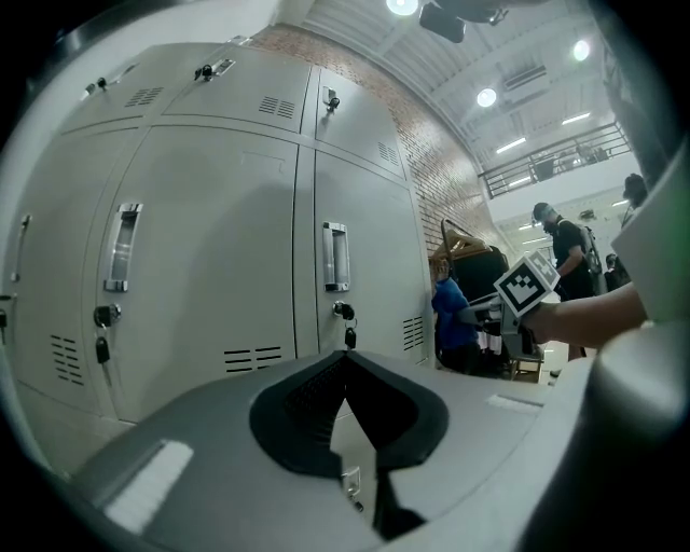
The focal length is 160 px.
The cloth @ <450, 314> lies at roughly 29.4 cm from the camera.
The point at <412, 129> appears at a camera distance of 197.3 cm.
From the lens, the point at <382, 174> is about 33.7 cm away.
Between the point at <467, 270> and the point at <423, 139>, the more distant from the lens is the point at <423, 139>.
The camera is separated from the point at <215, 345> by 14.4 cm.
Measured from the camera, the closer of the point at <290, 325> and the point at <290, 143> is the point at <290, 325>.
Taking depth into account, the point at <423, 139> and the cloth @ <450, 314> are 311.3 cm apart.
